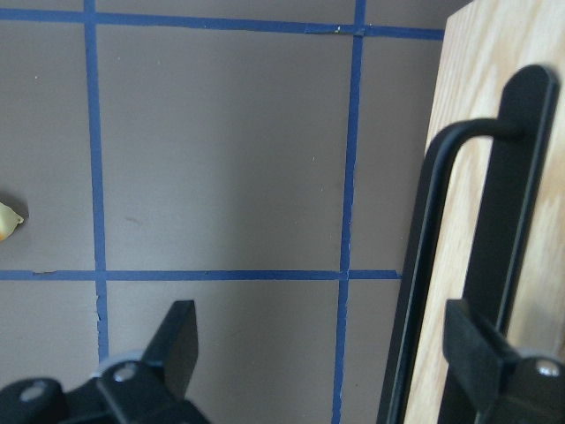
Distance from camera: which is greater, pixel (456, 133) or pixel (479, 173)?

pixel (479, 173)

What depth would a depth sensor at the camera report for pixel (71, 80) in centimetres? A rough figure will do.

37

What's the z-distance of pixel (365, 308) from the camera in centimetres? A rough figure will do.

43

How far from the camera would you say pixel (3, 236) is in centimetres? A rough figure will do.

37

Along the viewing direction, how far away is pixel (327, 254) in centimetres? A rough figure will do.

41

How far is pixel (286, 58) from where the picture was taken in centimetres? A rough figure will do.

38

Pixel (456, 133) from pixel (479, 173), distance in centimetres? A rough figure will do.

6

